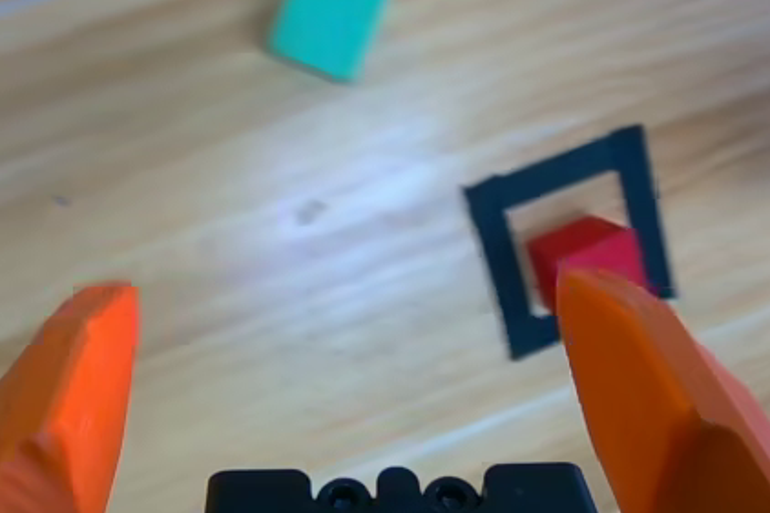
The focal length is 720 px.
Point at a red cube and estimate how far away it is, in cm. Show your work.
Pixel: (592, 243)
Endpoints: (535, 272), (637, 246)
Size in pixels = sqrt((637 - 535)**2 + (272 - 246)**2) = 105 px
Real size ~ 5.1 cm
Distance = focal length * real size / size in pixels = 720 * 5.1 / 105 = 35.0 cm
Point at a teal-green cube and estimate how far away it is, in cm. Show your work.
Pixel: (329, 19)
Endpoints: (284, 2), (371, 40)
Size in pixels = sqrt((371 - 284)**2 + (40 - 2)**2) = 95 px
Real size ~ 4.0 cm
Distance = focal length * real size / size in pixels = 720 * 4.0 / 95 = 30.3 cm
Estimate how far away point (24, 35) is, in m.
0.33
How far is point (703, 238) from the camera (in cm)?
39.5
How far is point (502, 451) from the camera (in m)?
0.41
